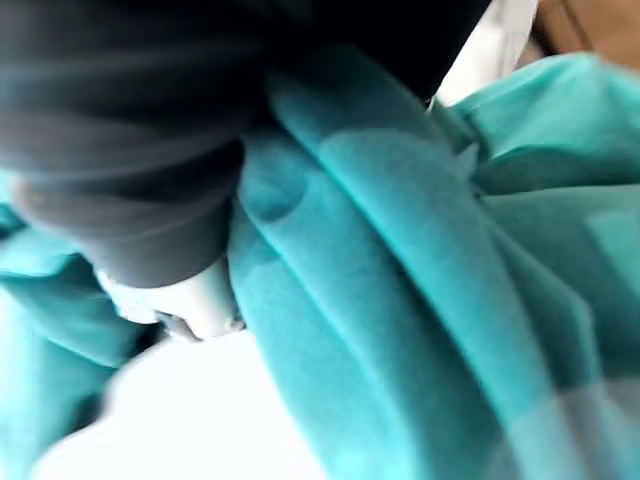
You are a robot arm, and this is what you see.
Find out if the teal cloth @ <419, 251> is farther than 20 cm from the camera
nope
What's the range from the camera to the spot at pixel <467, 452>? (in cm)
6.5 cm
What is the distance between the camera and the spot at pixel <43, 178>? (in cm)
5.8 cm
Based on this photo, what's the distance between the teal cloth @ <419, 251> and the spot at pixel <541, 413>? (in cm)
4.0 cm
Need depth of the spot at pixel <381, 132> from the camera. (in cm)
6.3 cm
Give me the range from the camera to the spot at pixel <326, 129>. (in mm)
64 mm
